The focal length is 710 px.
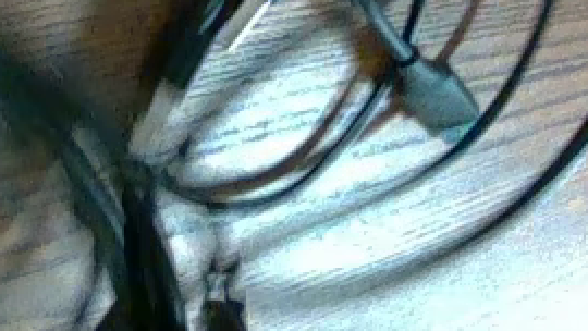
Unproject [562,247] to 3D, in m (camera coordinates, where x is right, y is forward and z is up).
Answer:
(0.098, 0.284, -0.029)

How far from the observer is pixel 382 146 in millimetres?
197

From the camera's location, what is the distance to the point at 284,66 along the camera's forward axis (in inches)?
6.48

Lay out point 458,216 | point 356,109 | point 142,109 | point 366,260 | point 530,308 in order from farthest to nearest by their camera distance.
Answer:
point 530,308, point 458,216, point 366,260, point 356,109, point 142,109

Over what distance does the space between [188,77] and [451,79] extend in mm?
85

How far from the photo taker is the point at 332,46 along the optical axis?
0.172 m

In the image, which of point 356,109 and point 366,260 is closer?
point 356,109

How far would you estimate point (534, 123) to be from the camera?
0.240 m

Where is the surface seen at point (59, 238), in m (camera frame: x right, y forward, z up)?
(-0.049, 0.144, -0.015)

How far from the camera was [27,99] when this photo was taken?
0.127 meters

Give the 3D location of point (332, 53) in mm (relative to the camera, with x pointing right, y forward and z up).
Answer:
(9, 172, 27)

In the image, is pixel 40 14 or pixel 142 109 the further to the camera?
pixel 142 109

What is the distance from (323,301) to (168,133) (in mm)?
79

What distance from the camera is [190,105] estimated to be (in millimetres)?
152

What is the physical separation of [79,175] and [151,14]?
0.036 m

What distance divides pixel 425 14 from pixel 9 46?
11.0 cm

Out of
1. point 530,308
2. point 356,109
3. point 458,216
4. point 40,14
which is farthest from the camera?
point 530,308

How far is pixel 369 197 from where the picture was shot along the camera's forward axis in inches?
7.95

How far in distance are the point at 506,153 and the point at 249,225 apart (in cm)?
10.0

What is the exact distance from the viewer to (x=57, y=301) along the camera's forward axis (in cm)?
15.0

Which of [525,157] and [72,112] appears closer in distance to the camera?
[72,112]

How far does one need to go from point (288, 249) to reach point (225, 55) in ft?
0.196

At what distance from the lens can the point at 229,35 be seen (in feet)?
0.498
